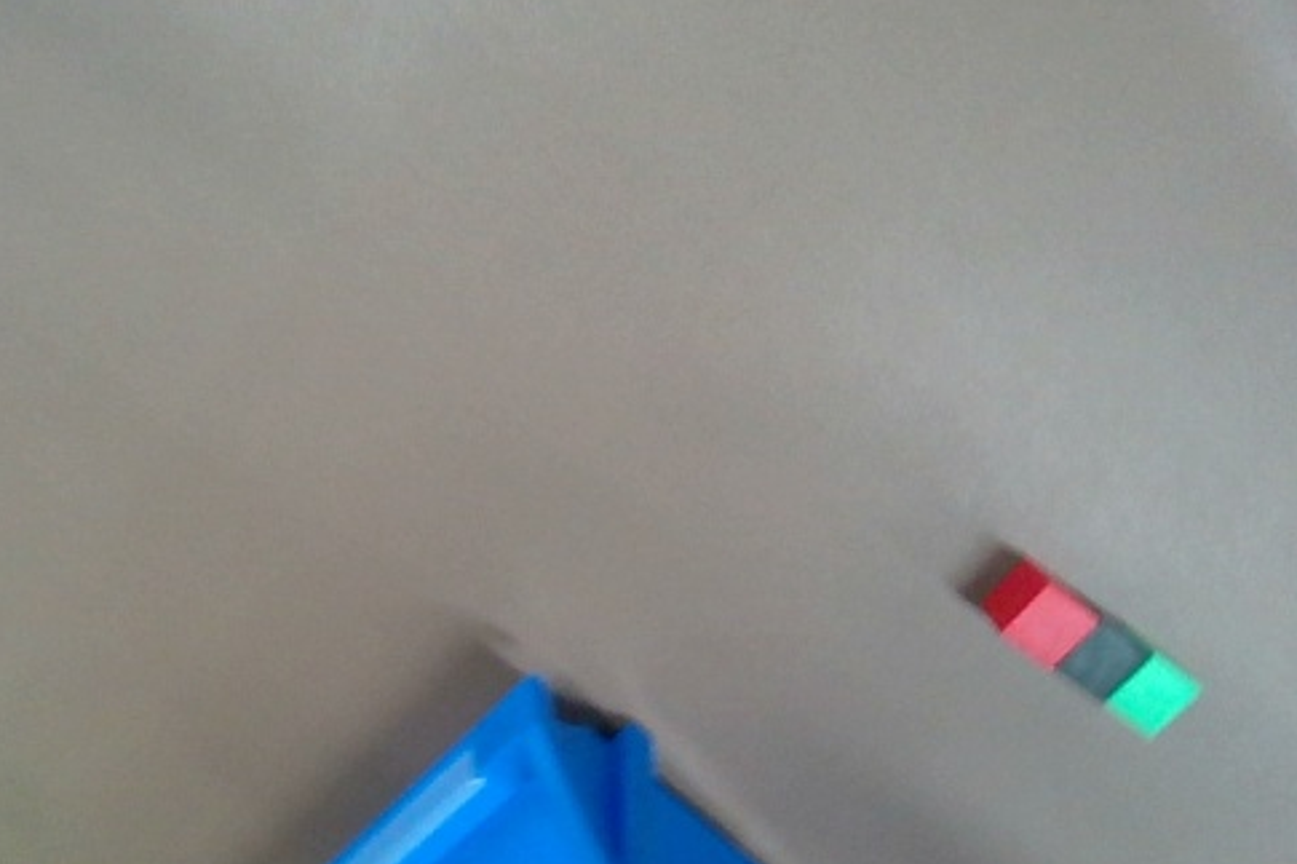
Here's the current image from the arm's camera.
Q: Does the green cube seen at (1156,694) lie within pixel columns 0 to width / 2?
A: No.
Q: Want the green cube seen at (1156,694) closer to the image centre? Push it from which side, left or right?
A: Right.
